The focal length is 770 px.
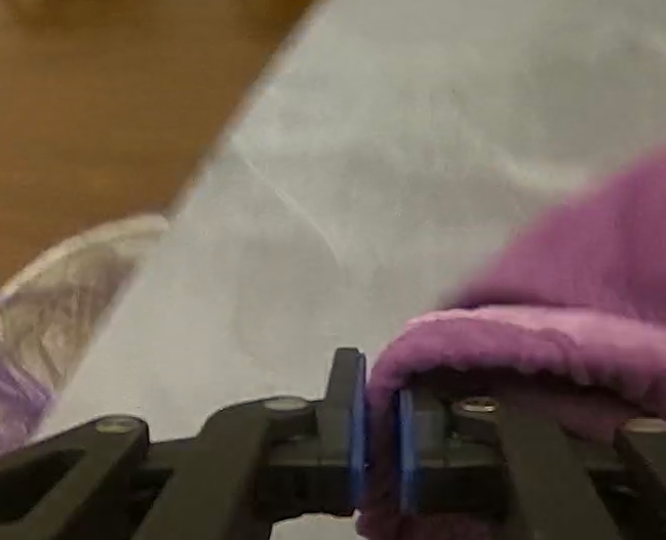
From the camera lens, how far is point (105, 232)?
578 mm

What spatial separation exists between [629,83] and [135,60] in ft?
3.841

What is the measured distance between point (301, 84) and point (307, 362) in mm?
178

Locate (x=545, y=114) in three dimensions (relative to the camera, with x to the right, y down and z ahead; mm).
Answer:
(98, -72, 340)

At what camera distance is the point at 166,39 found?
1392mm

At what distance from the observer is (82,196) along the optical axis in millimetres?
1095

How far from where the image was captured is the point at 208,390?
25.5 cm

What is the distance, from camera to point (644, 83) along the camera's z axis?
0.347 meters

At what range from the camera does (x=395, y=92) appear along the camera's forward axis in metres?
0.367

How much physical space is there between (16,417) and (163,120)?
0.784 metres

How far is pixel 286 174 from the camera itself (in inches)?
13.11

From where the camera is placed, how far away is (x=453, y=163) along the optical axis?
0.323 m

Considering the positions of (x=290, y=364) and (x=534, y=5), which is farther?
(x=534, y=5)

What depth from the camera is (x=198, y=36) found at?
4.535 ft

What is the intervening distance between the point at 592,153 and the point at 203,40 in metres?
1.164

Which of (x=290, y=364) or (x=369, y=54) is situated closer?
(x=290, y=364)

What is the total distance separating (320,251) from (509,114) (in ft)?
0.383

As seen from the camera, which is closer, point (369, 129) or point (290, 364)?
point (290, 364)

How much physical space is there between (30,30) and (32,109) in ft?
1.174

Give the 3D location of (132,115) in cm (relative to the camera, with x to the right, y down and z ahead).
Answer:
(-33.4, -25.2, 122.5)

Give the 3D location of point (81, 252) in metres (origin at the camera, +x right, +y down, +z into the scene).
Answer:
(-0.195, -0.011, 0.574)
